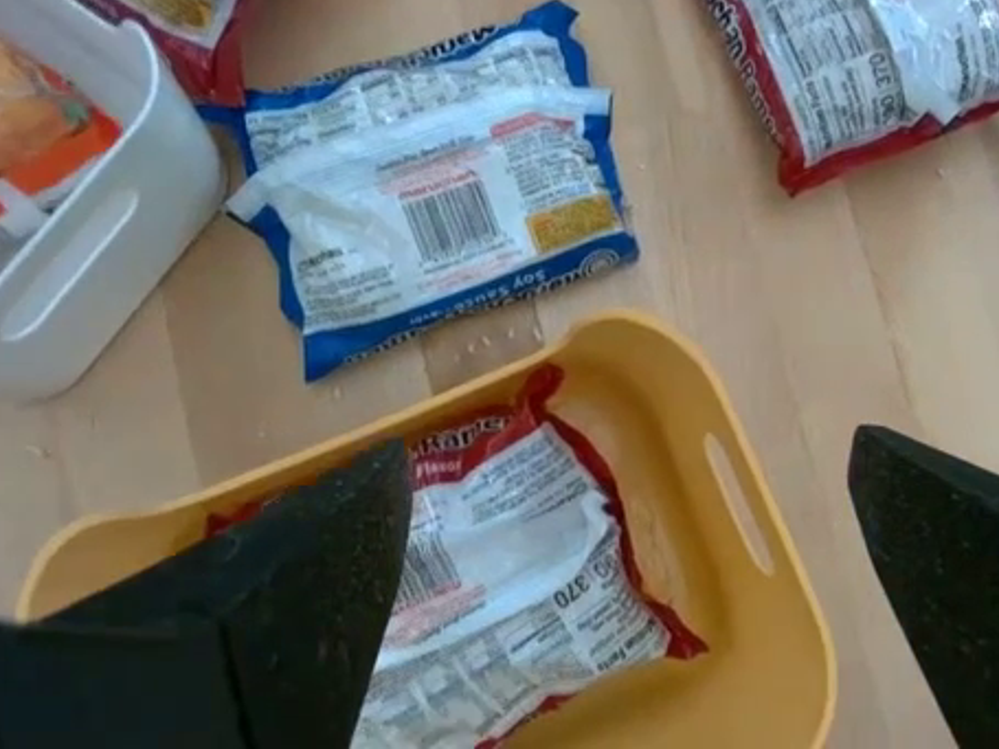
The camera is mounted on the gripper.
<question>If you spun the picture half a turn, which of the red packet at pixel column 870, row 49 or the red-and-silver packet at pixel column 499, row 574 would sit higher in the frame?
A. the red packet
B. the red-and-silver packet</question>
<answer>B</answer>
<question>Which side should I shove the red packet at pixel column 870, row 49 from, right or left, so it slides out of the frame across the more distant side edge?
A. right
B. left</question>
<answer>A</answer>
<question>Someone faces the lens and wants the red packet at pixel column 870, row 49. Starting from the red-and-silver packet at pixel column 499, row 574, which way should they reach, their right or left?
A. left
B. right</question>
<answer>A</answer>
